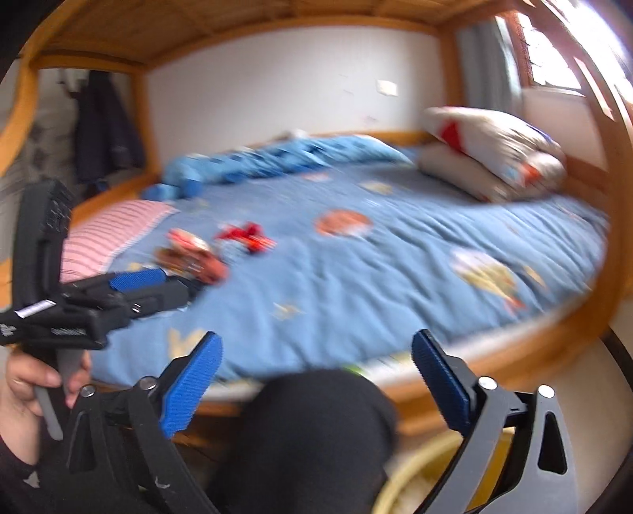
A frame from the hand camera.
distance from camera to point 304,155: 117.4 centimeters
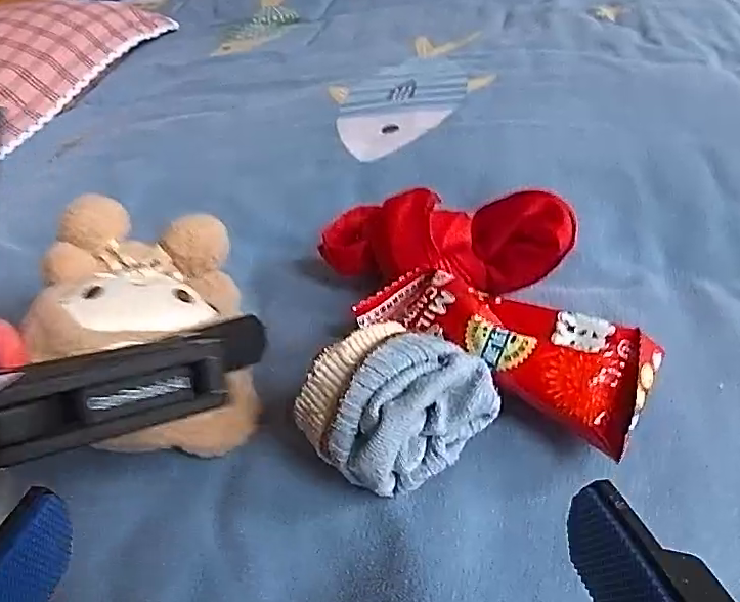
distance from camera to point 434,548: 18.1 centimeters
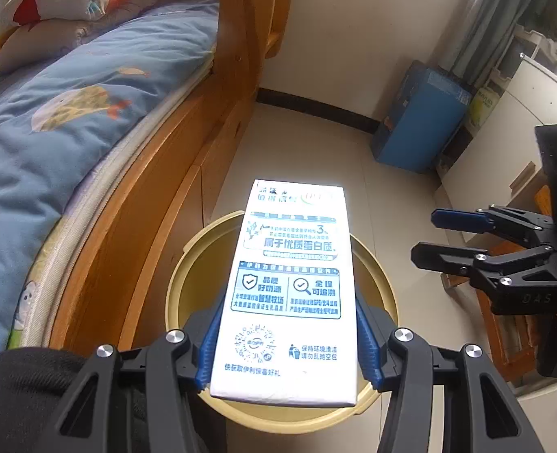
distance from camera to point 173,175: 34.7 centimeters
